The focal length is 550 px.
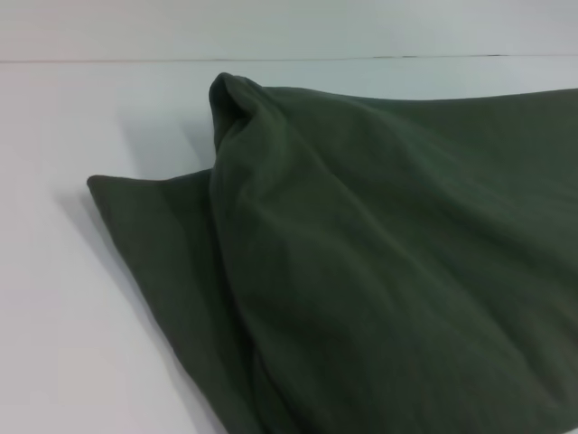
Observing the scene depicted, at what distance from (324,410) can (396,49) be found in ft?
1.186

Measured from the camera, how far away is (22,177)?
26.2 centimetres

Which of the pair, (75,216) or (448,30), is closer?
(75,216)

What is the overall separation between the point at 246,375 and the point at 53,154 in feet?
0.494

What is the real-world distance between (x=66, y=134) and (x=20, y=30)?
0.343 ft

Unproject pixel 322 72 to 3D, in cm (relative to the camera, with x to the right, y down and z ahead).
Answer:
(3.0, -11.1, 41.4)

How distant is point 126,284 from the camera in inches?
9.27

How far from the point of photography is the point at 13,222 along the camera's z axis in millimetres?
242

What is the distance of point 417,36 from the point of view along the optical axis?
0.508m

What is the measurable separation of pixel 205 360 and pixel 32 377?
0.062m

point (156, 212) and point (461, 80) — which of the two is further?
point (461, 80)

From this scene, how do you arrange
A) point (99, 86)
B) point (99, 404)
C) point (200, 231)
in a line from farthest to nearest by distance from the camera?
point (99, 86), point (200, 231), point (99, 404)

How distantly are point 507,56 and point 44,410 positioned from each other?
0.506 metres

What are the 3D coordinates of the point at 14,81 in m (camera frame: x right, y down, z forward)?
(-0.150, -0.078, 0.310)

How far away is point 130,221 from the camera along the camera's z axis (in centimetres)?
25.6

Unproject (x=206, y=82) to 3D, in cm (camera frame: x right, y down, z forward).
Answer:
(-5.0, -9.1, 36.2)

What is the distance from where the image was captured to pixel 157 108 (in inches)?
12.89

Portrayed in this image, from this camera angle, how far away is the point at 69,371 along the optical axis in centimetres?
20.3

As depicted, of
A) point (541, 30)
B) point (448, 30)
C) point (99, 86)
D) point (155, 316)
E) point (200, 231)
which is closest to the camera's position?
point (155, 316)

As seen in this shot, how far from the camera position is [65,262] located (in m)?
0.235

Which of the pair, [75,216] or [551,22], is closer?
[75,216]

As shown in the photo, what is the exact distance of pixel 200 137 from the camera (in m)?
0.320

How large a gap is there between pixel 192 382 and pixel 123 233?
0.077m
